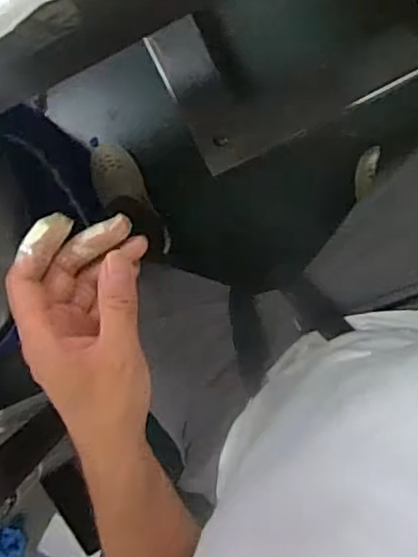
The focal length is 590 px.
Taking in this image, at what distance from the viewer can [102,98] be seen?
4.722 ft

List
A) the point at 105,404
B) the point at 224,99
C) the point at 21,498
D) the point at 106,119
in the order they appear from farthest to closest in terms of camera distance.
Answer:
the point at 106,119 > the point at 224,99 > the point at 21,498 > the point at 105,404

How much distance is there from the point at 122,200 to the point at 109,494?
0.90m

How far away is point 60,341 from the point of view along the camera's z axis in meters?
0.36

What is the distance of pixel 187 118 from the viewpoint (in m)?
1.17

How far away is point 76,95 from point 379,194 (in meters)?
0.94

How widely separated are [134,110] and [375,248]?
902 mm

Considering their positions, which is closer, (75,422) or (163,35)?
(75,422)

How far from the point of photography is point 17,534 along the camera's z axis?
100.4cm

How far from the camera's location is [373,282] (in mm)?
676

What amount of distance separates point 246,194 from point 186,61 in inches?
11.22

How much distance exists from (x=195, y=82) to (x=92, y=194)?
31.6 centimetres

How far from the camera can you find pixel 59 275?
39.9 cm

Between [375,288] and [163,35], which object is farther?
[163,35]

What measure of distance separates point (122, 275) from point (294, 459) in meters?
0.16

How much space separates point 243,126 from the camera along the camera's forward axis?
1170 mm

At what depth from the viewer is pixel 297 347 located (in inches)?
26.09

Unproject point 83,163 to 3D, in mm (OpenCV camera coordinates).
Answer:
(-267, -246, 1259)

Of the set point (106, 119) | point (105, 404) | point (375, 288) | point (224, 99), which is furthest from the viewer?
point (106, 119)

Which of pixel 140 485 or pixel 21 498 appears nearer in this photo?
pixel 140 485

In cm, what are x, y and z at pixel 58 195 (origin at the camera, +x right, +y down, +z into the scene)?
(-27.5, -15.1, 107.4)

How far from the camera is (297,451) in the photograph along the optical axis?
37.0cm

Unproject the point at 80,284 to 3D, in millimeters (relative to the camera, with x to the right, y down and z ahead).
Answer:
(-89, 4, 409)
